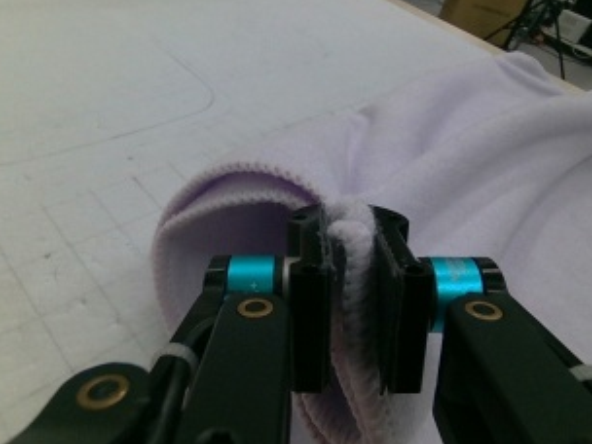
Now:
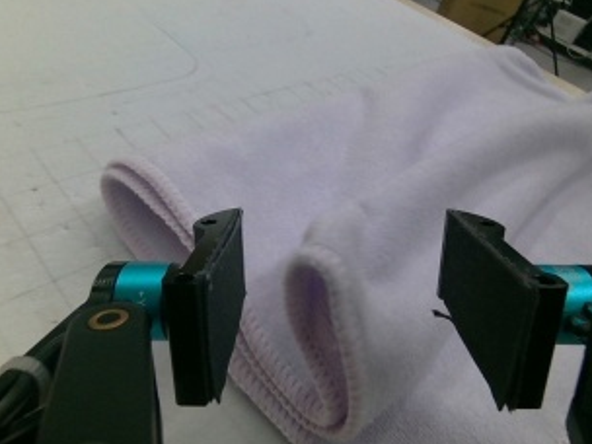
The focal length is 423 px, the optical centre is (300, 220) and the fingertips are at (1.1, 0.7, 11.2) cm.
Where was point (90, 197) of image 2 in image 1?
[109, 262]
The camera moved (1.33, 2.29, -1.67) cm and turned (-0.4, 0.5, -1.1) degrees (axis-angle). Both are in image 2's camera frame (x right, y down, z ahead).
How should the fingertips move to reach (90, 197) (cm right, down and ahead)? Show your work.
Same point in image 1: (109, 262)
Lens distortion: small
With the camera's turn undone = (109, 262) rotated by (0.4, -0.5, 1.1) degrees = (104, 255)
Parallax in y = 255 - 197 = 58 px
Pixels from centre = 255 - 220 = 35 px
Depth = (focal length * move down - pixels from centre * move ahead) / parallax = (423 * 2.29 - 35 * (-1.67)) / 58 = (968.67 - (-58.45)) / 58 = 1027.12 / 58 = 17.7 cm
Right of the camera = (x - centre x) * depth / focal length = (90 - 300) * 17.7 / 423 = -8.8 cm
Down from the camera = (y - centre y) * depth / focal length = (197 - 220) * 17.7 / 423 = -1.0 cm
From the fingertips = (right, down, depth) - fingertips = (-8.8, -1.0, 17.7) - (1.1, 0.7, 11.2) = (-9.9, -1.7, 6.5) cm
If I closed now, would that point be between the fingertips? no
